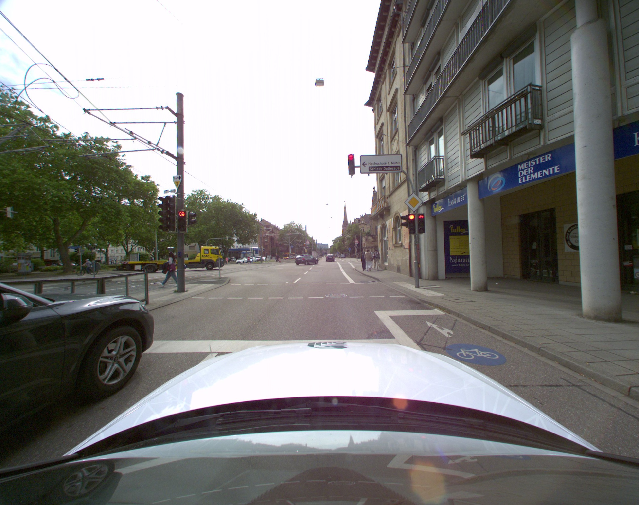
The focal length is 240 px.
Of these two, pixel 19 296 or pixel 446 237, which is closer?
pixel 19 296

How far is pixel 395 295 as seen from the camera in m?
8.38

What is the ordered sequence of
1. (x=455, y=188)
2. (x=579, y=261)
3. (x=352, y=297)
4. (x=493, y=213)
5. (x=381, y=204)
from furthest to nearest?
(x=381, y=204)
(x=493, y=213)
(x=455, y=188)
(x=352, y=297)
(x=579, y=261)

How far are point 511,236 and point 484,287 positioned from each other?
511 centimetres

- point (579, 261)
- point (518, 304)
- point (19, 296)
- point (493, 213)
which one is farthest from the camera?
point (493, 213)

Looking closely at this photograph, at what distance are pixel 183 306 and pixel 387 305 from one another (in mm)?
5860

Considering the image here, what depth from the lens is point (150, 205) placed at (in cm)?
3786

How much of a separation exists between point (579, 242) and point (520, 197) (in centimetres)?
746

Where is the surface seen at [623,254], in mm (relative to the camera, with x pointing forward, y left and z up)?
(9420, -11809, -135)

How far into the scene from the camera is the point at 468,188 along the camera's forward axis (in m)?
8.56

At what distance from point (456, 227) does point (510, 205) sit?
252 cm

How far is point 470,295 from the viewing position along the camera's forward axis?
752 centimetres

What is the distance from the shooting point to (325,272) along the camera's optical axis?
66.9 feet

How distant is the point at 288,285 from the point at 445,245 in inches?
321

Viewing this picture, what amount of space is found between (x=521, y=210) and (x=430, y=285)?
550 cm

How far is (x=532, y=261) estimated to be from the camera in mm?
10902

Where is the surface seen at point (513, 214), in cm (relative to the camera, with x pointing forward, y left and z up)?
(1136, -899, 169)

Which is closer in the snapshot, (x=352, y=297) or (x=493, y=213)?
(x=352, y=297)

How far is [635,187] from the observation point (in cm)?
685

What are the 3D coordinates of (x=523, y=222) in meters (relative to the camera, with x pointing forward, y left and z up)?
(11.08, -9.25, 1.33)

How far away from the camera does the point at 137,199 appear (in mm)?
37260

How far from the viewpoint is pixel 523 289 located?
816 centimetres

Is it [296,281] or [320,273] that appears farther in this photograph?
[320,273]
